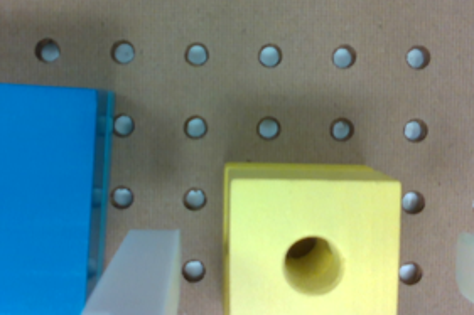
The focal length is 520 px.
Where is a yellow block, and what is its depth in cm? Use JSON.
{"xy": [311, 229], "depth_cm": 14.7}
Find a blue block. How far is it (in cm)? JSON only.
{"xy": [22, 150], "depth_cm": 14.6}
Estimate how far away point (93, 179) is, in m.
0.149
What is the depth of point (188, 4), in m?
0.174
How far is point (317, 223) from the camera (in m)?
0.147
